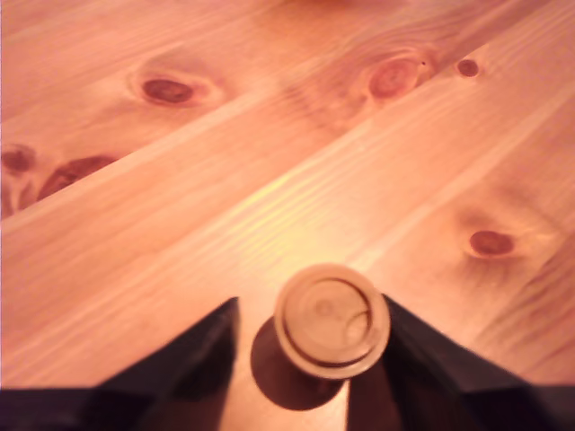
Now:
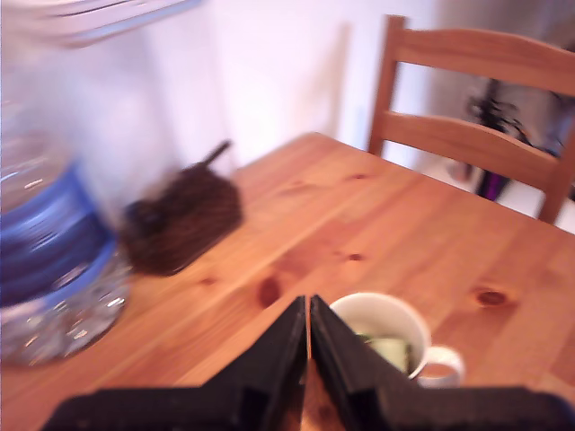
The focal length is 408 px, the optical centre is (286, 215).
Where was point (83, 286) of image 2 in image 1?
out of view
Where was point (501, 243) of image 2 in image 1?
out of view
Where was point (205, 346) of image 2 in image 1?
out of view
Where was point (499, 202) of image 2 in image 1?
out of view
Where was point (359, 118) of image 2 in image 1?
out of view
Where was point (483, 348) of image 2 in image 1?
out of view
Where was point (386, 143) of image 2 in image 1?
out of view
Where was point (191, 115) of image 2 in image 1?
out of view
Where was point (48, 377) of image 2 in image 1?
out of view
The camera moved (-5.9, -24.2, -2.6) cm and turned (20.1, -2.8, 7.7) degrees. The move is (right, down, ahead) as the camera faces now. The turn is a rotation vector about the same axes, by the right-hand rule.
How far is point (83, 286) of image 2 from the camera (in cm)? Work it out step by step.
In image 1: out of view, so can't triangulate
Depth by eye ≈ 35.7 cm
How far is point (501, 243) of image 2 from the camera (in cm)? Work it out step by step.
In image 1: out of view, so can't triangulate
Depth by eye ≈ 47.8 cm
